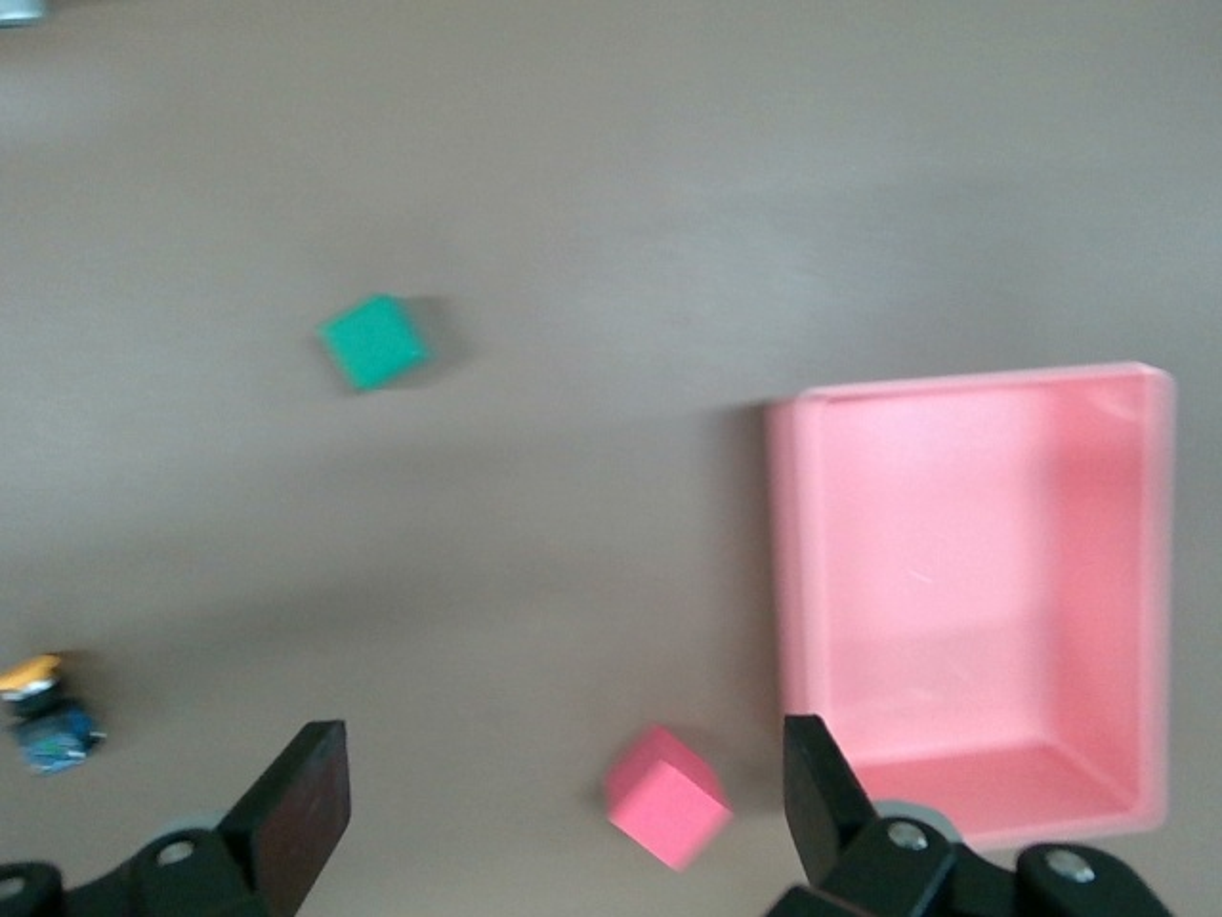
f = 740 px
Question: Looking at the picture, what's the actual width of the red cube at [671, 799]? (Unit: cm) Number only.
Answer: 9

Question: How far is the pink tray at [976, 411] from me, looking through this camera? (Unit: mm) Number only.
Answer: 564

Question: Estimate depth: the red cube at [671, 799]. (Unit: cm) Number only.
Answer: 52

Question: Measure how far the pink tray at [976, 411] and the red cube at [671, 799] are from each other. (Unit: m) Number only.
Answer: 0.37

